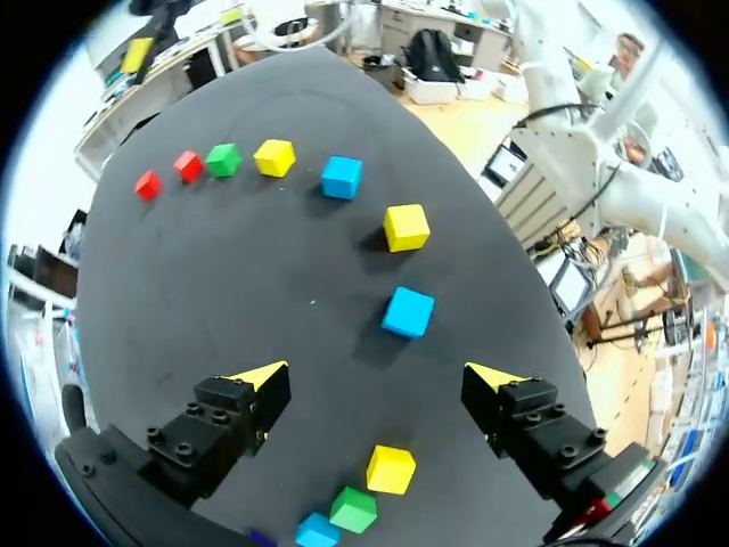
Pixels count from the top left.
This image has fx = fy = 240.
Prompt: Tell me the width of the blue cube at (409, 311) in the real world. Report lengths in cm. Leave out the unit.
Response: 3.2

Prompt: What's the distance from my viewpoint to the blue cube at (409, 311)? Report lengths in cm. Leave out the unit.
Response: 17.3

